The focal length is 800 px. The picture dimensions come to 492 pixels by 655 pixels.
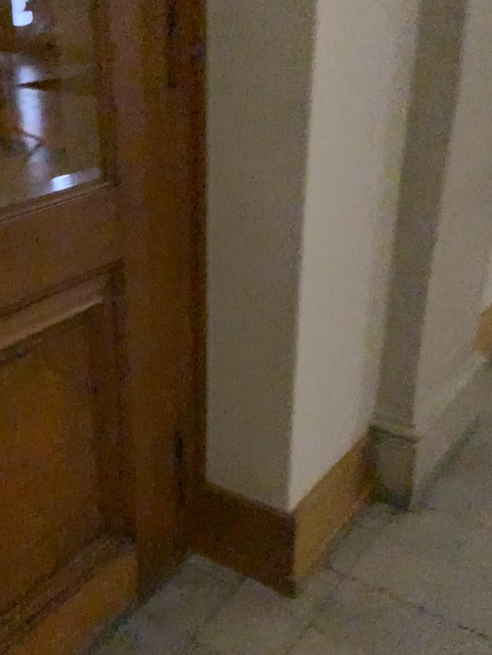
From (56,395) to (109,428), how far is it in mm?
211

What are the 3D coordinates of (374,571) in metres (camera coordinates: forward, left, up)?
(2.07, -0.33, -0.63)

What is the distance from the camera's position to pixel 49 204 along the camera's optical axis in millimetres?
1360

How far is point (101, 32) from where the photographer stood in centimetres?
144

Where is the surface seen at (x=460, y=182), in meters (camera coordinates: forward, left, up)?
(2.17, -0.57, 0.39)

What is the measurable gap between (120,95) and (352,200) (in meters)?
0.64

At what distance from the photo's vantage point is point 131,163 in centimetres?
151

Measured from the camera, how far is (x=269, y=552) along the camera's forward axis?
2007 millimetres

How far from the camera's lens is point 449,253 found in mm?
2273

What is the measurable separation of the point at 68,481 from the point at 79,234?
507 millimetres

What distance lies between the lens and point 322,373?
1.98 meters

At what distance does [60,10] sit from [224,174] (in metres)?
0.54

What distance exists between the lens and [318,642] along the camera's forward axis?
6.06ft

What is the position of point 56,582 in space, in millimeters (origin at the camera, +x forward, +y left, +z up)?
(1624, 392, -528)

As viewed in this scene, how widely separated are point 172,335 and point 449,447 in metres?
1.19

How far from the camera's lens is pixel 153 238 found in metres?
1.64

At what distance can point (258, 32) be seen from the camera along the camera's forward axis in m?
1.56

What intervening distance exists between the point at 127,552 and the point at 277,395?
0.51 m
